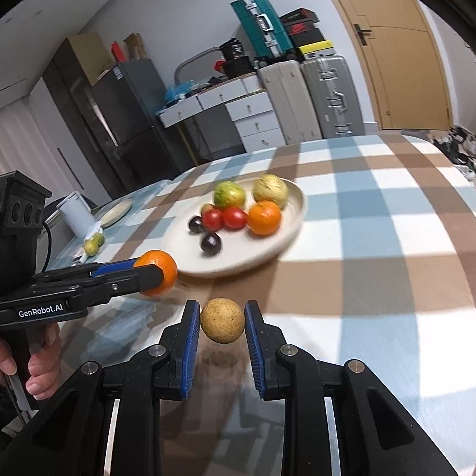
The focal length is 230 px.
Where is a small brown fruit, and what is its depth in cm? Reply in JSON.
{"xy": [222, 319], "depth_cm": 11.1}
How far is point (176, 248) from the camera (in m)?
0.308
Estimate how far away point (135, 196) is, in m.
1.124
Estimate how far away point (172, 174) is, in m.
2.271
